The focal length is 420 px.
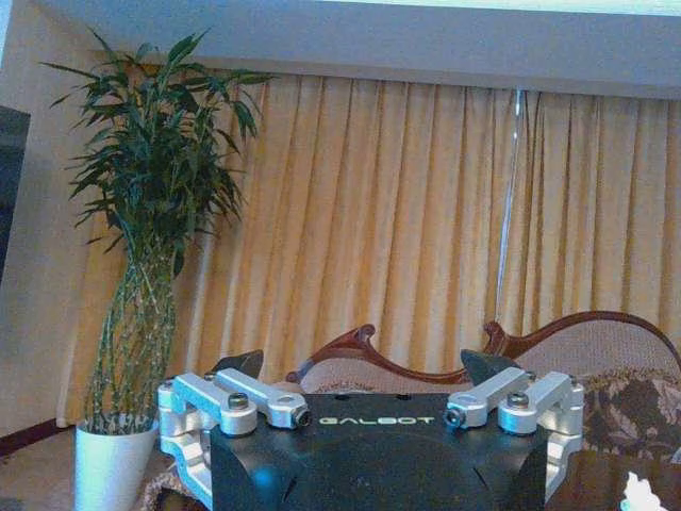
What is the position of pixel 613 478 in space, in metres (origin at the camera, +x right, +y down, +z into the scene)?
(0.375, 0.302, 0.577)

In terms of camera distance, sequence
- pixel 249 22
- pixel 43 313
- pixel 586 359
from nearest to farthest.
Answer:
pixel 586 359 < pixel 249 22 < pixel 43 313

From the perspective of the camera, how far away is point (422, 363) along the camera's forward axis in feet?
7.828

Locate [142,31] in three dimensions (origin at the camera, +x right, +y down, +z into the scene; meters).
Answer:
(-1.066, -1.217, 2.198)

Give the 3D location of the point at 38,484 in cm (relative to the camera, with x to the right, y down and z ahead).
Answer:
(-138.8, 102.2, 189.4)

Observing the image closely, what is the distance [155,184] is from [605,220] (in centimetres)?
239.1

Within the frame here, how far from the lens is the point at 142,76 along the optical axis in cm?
242.1

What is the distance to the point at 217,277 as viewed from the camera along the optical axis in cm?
250.9

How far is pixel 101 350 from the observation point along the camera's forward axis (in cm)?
175.8

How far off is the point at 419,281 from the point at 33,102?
7.316 ft

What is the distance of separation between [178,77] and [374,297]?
165.1 cm

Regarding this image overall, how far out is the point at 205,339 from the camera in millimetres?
2474

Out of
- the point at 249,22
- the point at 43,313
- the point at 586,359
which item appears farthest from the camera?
the point at 43,313

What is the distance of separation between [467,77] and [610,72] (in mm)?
706

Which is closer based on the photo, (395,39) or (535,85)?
(395,39)

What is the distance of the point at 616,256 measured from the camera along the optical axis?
2363mm

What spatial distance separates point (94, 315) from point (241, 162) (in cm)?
129.6

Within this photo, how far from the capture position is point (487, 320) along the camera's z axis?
2.353m

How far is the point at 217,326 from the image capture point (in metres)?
2.478

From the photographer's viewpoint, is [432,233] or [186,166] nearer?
[186,166]

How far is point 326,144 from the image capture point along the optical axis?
8.331ft

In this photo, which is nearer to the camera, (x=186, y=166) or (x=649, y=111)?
(x=186, y=166)

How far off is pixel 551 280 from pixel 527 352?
0.732 meters
